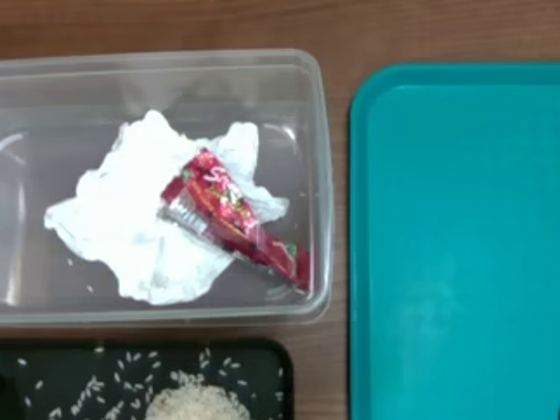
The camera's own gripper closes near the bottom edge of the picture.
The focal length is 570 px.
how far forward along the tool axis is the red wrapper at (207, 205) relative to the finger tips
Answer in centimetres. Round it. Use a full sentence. Measured along the approach axis, the fingertips are short of the red wrapper at (207, 205) by 31 centimetres.
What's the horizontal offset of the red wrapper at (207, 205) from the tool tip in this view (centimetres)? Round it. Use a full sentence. Laterally, the red wrapper at (207, 205) lies away from the gripper tips by 7 centimetres to the left.
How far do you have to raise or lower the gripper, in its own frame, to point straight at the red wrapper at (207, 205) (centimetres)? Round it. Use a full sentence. The up/down move of the end effector in its own frame that lines it up with the red wrapper at (207, 205) is 12 centimetres down.
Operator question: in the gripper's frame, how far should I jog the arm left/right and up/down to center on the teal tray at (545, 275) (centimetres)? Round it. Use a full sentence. Aligning the claw with the teal tray at (545, 275) in the end effector's frame takes 20 centimetres to the right and 18 centimetres down.
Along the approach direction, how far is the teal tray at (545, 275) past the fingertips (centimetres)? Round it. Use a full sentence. Measured along the approach axis, the fingertips are short of the teal tray at (545, 275) by 32 centimetres.
